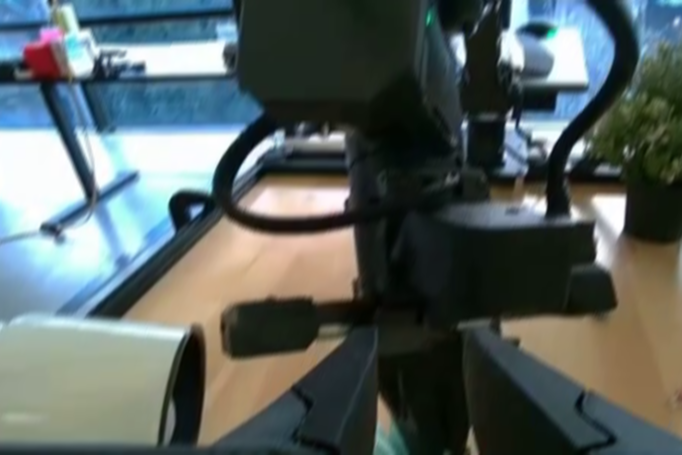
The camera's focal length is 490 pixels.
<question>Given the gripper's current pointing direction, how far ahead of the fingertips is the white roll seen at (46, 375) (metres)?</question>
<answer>Around 0.110m to go.</answer>
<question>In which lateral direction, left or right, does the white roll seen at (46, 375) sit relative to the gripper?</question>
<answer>It's left for the white roll seen at (46, 375).</answer>
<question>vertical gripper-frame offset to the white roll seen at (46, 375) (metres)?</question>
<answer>0.076m down in the wrist view.</answer>
